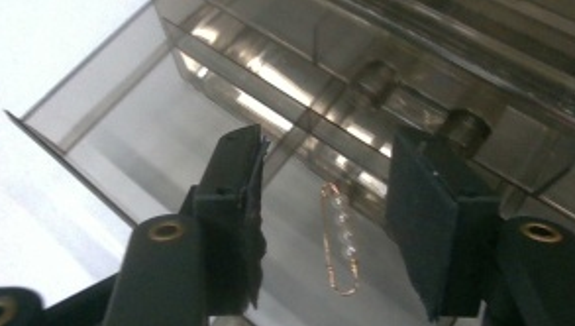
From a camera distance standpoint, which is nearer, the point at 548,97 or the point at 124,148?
the point at 548,97

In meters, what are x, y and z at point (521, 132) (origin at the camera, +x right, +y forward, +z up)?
(0.053, 0.097, 0.007)

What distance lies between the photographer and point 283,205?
0.624 ft

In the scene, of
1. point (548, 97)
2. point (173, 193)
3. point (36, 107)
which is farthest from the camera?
point (36, 107)

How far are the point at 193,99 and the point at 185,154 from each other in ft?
0.103

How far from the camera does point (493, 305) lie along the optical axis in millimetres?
73

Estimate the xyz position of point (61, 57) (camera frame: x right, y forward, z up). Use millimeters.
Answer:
(-125, 231, 58)

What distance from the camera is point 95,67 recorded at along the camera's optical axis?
0.744ft

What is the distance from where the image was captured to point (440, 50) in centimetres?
9.5

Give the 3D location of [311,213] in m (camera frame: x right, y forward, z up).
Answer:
(0.010, 0.188, -0.022)

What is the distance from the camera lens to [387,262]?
0.585ft

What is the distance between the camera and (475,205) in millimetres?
71

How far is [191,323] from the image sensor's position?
0.053 metres

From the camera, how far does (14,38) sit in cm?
23.8

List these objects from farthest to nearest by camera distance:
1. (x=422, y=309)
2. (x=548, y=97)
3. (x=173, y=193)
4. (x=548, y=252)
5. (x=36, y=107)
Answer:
(x=36, y=107)
(x=173, y=193)
(x=422, y=309)
(x=548, y=97)
(x=548, y=252)

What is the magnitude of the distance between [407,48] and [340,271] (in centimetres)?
10.5

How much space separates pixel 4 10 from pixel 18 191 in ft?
0.409

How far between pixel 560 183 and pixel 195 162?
0.147m

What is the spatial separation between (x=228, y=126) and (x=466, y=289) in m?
0.150

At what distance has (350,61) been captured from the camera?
4.72 inches

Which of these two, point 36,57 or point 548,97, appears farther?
point 36,57

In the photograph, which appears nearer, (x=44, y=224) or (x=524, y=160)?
(x=524, y=160)
